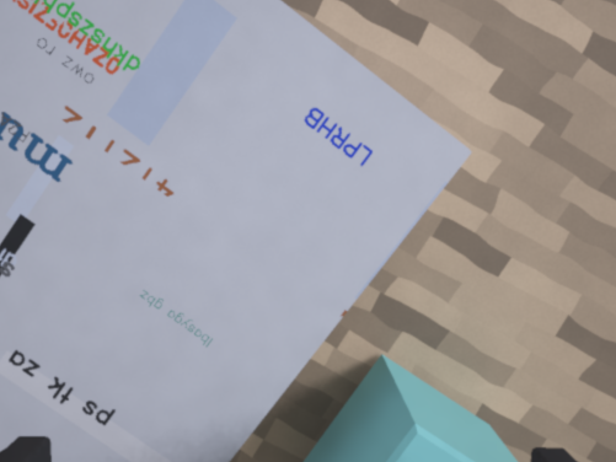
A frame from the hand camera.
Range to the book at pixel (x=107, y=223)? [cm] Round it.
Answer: ~17 cm
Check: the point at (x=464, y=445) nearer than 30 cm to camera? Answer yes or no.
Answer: yes
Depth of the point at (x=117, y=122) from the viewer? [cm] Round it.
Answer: ~17 cm
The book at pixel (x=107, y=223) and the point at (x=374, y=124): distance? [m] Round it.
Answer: ~0.08 m
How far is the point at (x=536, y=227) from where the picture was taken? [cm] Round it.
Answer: ~20 cm
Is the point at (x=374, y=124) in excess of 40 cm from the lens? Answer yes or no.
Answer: no
